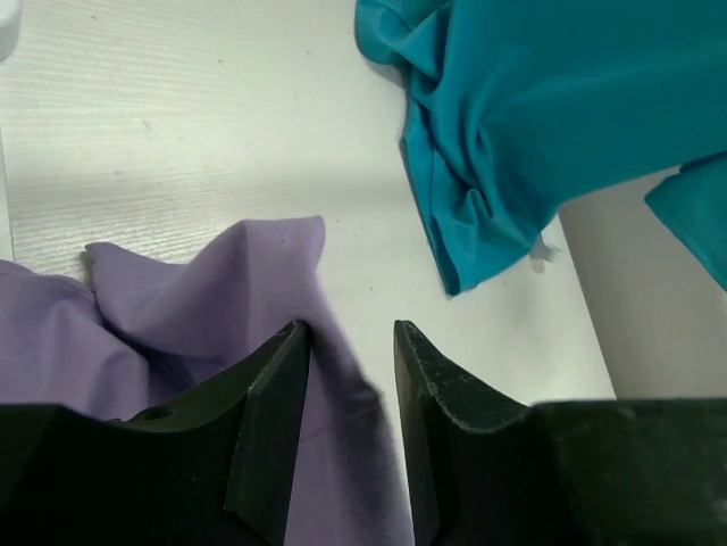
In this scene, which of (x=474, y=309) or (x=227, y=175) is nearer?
(x=227, y=175)

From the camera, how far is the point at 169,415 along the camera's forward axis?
0.071m

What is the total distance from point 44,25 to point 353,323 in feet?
0.843

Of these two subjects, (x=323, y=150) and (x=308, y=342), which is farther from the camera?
(x=323, y=150)

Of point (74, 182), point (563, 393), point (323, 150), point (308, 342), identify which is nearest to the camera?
point (308, 342)

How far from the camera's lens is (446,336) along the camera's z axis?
0.404 meters

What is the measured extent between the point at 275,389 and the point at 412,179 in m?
0.348

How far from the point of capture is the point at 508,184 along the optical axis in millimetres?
467

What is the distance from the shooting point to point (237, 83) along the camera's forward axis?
31.4 centimetres

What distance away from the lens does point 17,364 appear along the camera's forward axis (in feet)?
0.596

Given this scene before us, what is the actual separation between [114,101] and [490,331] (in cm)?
36.8

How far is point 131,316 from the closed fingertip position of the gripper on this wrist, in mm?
117

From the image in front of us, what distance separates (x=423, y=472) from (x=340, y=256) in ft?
0.890

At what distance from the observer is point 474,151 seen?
1.467 feet

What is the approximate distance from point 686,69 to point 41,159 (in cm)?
45.0

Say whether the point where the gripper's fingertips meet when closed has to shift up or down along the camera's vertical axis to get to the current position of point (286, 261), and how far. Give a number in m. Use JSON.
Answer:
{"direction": "up", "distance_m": 0.023}

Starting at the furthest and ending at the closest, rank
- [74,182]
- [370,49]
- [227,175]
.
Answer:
[370,49]
[227,175]
[74,182]

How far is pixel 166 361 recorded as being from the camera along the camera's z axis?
8.62 inches

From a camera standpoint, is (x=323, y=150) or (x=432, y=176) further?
(x=432, y=176)

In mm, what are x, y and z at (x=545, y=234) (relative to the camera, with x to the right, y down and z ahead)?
(215, -53, 532)

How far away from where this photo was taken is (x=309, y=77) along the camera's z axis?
0.360 meters

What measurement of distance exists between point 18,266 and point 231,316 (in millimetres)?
101

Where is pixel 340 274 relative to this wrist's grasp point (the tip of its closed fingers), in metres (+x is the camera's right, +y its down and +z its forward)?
(-0.014, -0.020, 0.189)

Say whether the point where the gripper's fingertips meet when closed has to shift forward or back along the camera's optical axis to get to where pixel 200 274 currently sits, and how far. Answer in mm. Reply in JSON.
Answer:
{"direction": "forward", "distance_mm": 29}

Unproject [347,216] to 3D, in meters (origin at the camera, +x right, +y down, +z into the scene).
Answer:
(-0.016, -0.050, 0.355)

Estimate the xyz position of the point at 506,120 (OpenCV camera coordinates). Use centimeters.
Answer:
(14.1, -16.1, 44.8)

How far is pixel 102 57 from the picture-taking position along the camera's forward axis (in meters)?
0.256
